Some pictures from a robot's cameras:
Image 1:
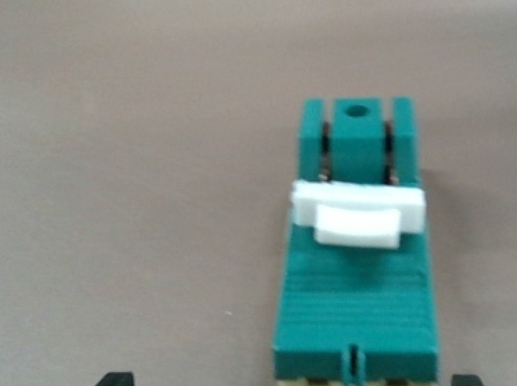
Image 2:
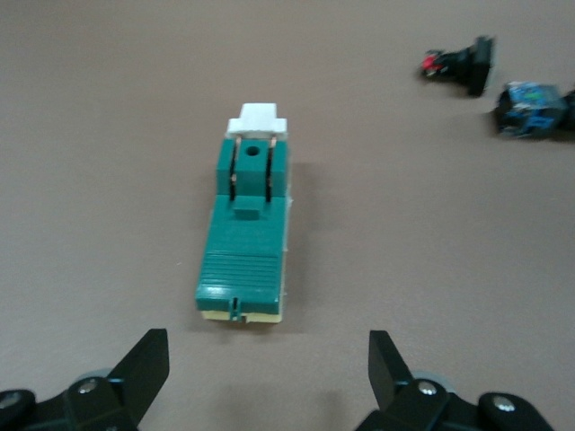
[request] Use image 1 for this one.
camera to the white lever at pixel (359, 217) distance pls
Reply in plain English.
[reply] Around 0.165m.
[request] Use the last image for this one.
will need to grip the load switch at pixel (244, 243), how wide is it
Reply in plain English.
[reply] Looks like 0.045m.
